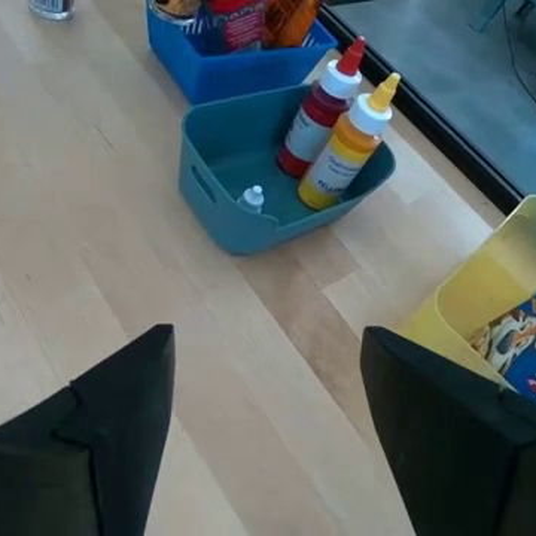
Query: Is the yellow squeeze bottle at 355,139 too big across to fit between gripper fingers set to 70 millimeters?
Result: no
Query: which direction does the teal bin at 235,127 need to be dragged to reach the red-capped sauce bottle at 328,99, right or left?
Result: right
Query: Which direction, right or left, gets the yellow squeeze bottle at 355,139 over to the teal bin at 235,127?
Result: left
